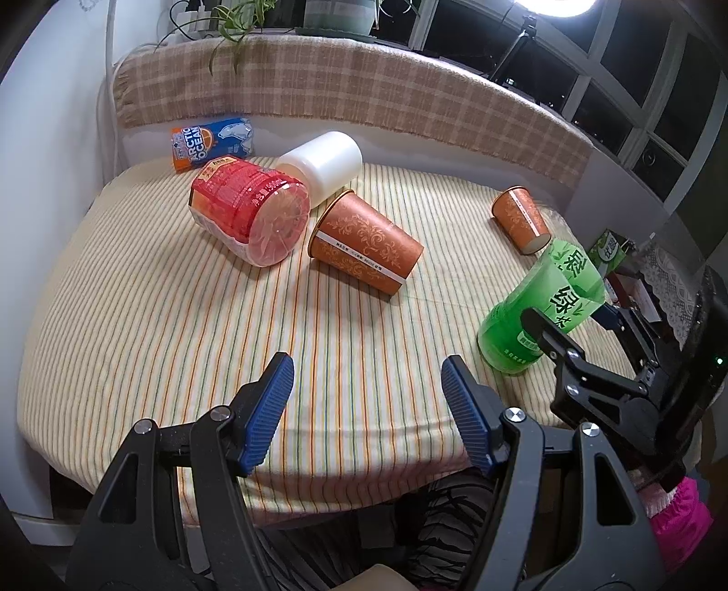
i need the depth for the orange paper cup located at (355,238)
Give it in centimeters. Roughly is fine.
22cm
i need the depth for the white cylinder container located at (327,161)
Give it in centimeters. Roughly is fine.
27cm
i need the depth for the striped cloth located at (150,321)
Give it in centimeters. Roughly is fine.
18cm
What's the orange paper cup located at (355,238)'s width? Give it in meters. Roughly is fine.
0.06m
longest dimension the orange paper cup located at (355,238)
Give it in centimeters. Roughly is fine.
8cm
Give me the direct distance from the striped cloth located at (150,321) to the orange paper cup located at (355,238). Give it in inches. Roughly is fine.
7in
